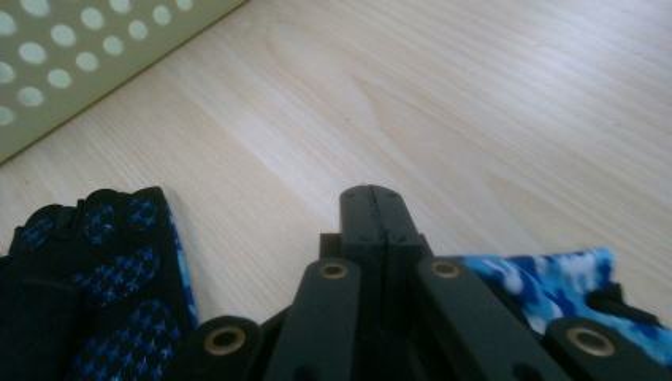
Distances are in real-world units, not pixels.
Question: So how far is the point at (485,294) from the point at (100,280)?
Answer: 14.0 cm

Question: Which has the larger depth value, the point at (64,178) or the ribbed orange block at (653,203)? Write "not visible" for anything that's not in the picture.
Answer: not visible

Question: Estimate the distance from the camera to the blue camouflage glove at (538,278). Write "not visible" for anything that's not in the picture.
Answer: 12.2 cm

